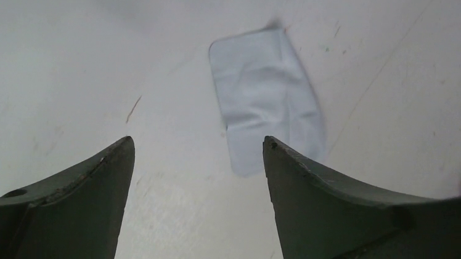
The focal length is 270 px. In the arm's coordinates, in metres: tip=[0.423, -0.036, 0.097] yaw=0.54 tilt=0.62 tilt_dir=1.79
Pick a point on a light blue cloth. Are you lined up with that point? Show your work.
Light blue cloth: pixel (269, 106)
Where the gripper would land if lowered vertically: (177, 105)
Offset right in the image ≈ 0.085 m
Offset up in the image ≈ -0.006 m
Image right, in the arm's axes = (cos(yaw), sin(yaw)) = (cos(0.54), sin(0.54)) = (0.858, 0.514)
Image up, in the arm's axes = (-sin(yaw), cos(yaw)) = (-0.514, 0.858)
Move = offset right * image right + offset up * image up = 0.085 * (0.858, 0.514) + (-0.006) * (-0.514, 0.858) = (0.076, 0.039) m
Target = tip + move = (0.423, -0.036) + (0.076, 0.039) = (0.499, 0.003) m
Distance to move = sqrt(0.076^2 + 0.039^2) = 0.085 m
Lined up (within 0.02 m)? 0.085 >= 0.02, so no
